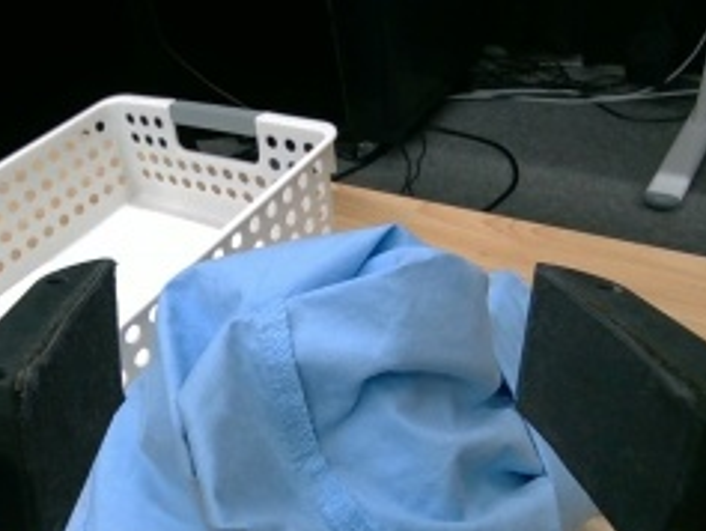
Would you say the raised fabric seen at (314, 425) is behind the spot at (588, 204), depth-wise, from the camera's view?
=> No.
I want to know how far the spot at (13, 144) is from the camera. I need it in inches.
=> ~51.3 inches.
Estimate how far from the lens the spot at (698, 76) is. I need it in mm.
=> ~1785 millimeters.
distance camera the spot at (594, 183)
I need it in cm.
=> ~155.4 centimeters.
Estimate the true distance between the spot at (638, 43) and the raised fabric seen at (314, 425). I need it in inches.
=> ~75.2 inches.
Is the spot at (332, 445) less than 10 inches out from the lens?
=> Yes.
